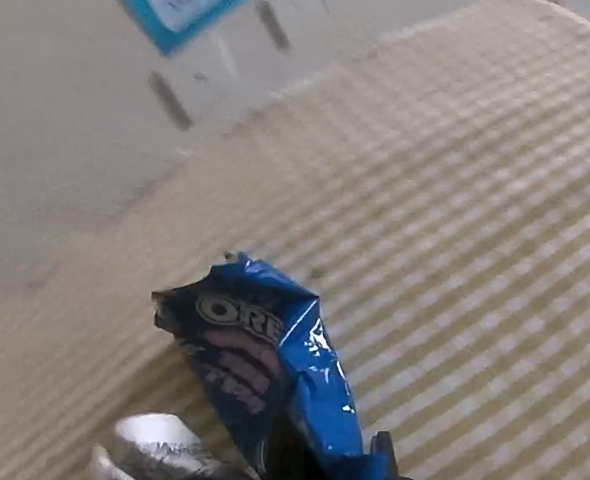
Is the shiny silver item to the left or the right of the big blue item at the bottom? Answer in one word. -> Left
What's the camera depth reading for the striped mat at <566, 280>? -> 14.2 cm
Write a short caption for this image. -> Crumpled Oreo wrapper over patterned surface
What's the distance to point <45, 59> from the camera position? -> 40.1 cm
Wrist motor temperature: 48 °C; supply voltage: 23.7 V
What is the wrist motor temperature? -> 48 °C
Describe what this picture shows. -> A crumpled blue Oreo wrapper and a shiny silver and white item are at the bottom of the view, over a beige and white patterned surface.
